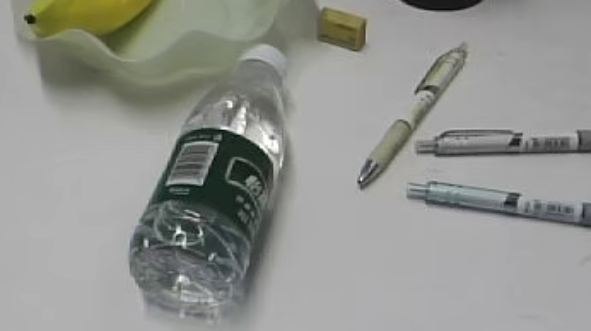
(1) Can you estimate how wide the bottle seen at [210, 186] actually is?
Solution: 59 millimeters
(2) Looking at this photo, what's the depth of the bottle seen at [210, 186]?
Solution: 417 millimeters
